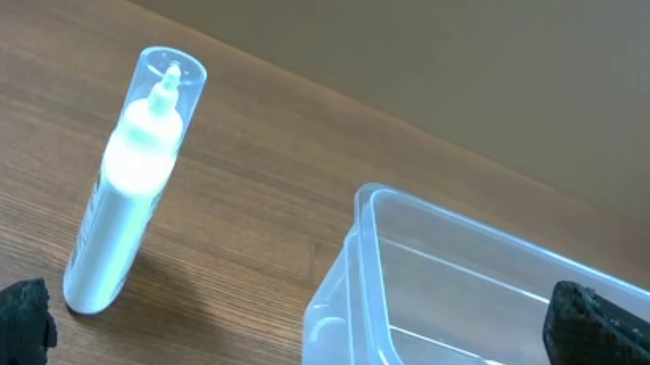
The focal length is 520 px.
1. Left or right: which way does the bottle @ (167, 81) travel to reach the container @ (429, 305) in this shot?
right
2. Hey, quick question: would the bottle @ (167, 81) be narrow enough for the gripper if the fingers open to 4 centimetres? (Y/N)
Y
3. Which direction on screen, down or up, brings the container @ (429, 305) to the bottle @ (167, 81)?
up
